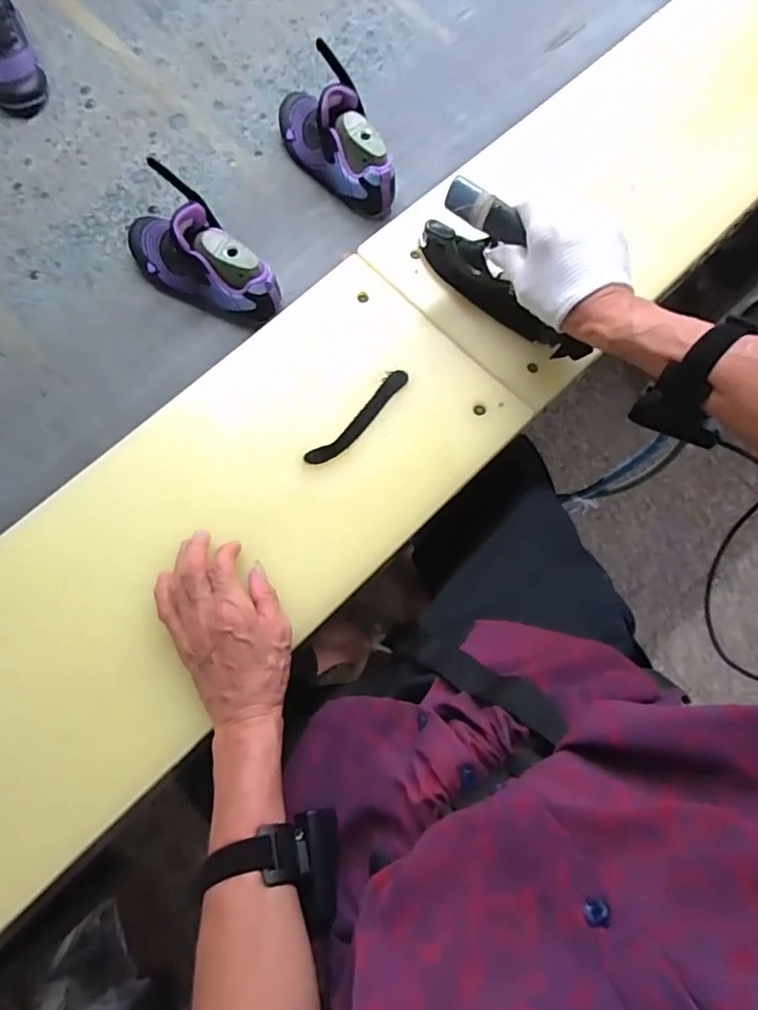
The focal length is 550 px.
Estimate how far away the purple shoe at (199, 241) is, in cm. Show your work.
Edge pixels: (146, 158), (281, 297)
Real size across the view ≈ 21.6 cm
Size in the image = √((281 − 146)² + (297 − 158)²) = 194 px
Distance from the camera = focal length × real size / size in the image = 550 × 21.6 / 194 = 61.2 cm
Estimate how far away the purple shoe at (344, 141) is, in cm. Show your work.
Edge pixels: (315, 42), (395, 194)
Real size across the view ≈ 21.0 cm
Size in the image = √((395 − 315)² + (194 − 42)²) = 172 px
Distance from the camera = focal length × real size / size in the image = 550 × 21.0 / 172 = 67.2 cm
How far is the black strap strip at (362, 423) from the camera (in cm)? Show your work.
Edge pixels: (310, 465), (407, 373)
Real size across the view ≈ 13.4 cm
Size in the image = √((407 − 310)² + (465 − 373)²) = 134 px
Distance from the camera = focal length × real size / size in the image = 550 × 13.4 / 134 = 55.0 cm
